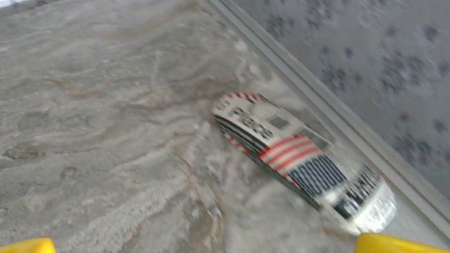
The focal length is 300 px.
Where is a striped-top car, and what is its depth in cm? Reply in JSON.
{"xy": [351, 194], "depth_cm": 22.0}
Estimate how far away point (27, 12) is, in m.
0.398
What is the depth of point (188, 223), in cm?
24.6
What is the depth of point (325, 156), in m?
0.237
